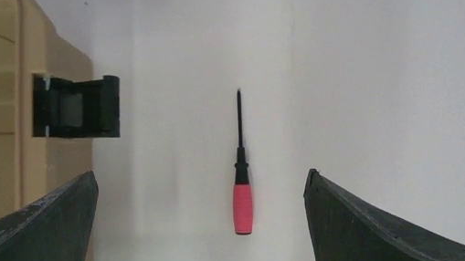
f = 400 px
tcp to the screwdriver along the approach axis, how far
[mm] Use a full sentence.

The approach depth from the fingertips to the screwdriver is about 146mm.

Tell me whether the screwdriver is left or right of the end effector. Use a full sentence.

Compared with the jaws, the screwdriver is off to the right.

